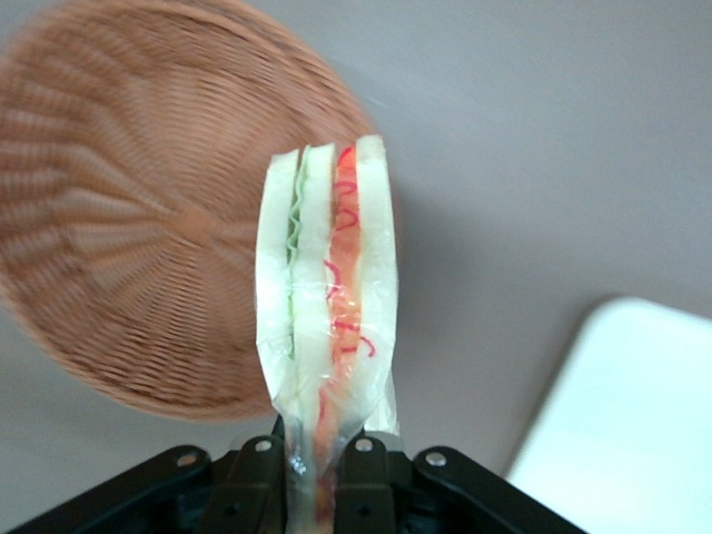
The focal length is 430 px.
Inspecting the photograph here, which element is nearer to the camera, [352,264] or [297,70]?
[352,264]

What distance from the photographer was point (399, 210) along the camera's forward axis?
328 millimetres

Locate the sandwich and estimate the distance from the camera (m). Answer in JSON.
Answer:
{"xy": [329, 323], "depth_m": 0.129}

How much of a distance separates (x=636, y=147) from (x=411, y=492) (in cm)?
30.6

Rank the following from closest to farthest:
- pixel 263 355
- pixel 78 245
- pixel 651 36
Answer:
pixel 263 355 → pixel 651 36 → pixel 78 245

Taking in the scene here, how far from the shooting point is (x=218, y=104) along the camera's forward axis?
0.989 ft

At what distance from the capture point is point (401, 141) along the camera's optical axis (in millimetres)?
313

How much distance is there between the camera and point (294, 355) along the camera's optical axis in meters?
0.128

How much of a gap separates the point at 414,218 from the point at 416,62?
10.9 centimetres

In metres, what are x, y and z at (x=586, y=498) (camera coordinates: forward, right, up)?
(0.395, 0.210, -0.208)

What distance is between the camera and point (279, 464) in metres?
0.110

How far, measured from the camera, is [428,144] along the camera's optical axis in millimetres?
312

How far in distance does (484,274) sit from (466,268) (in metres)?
0.015

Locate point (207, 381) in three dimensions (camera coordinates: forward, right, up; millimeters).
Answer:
(344, -121, -86)

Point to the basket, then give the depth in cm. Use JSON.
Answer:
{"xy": [134, 244], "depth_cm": 33.7}

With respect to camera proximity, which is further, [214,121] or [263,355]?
[214,121]

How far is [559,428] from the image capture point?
1.228ft

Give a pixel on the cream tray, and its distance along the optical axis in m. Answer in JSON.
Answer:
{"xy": [634, 435], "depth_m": 0.372}

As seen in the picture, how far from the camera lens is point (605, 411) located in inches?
14.44

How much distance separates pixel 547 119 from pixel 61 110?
340 mm
